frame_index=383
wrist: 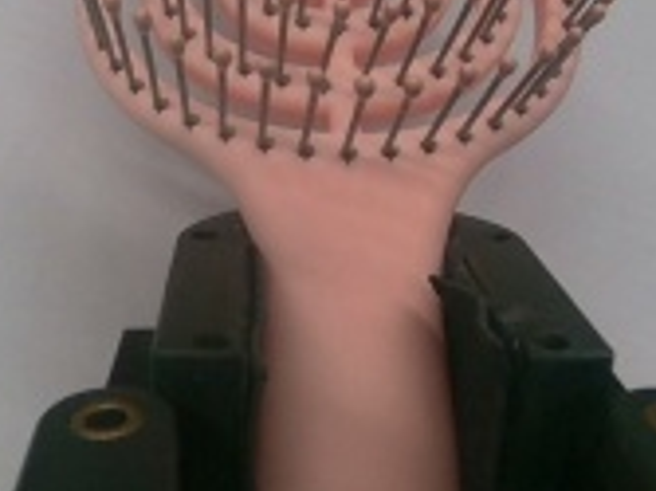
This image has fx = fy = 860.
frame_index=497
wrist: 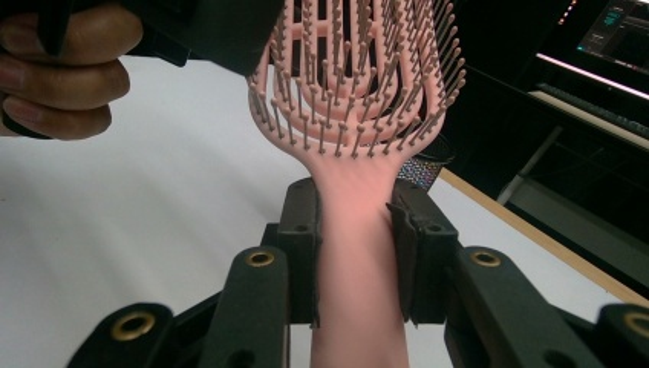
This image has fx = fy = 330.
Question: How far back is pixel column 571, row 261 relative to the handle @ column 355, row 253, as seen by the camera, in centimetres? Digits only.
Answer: 34.5

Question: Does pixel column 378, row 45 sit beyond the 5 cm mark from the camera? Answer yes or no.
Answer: yes

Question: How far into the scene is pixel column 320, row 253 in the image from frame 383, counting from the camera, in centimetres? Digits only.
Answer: 9.3

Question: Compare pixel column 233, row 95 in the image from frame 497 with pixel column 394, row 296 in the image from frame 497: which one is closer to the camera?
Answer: pixel column 394, row 296 in the image from frame 497

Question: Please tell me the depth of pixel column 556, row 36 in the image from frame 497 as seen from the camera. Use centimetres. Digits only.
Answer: 130.9

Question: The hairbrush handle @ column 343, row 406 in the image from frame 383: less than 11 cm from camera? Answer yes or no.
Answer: yes

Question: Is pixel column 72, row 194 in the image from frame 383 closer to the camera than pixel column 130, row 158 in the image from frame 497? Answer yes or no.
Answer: yes

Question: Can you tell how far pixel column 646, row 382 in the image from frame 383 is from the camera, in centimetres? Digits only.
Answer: 14.8

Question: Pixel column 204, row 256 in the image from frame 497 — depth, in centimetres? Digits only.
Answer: 22.5

